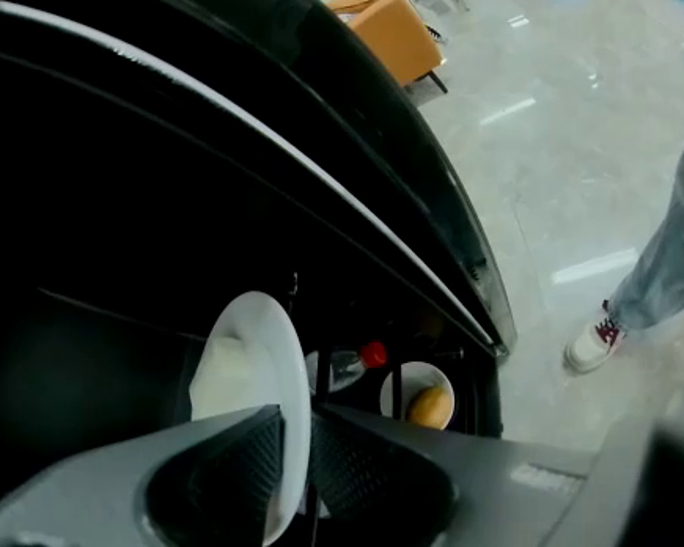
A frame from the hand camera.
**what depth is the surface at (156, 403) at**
21.2 centimetres

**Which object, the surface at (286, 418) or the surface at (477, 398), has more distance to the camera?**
the surface at (477, 398)

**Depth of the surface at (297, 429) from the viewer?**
8.6 centimetres

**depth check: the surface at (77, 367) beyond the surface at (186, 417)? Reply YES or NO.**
NO

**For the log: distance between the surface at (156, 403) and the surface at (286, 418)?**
25.8 centimetres

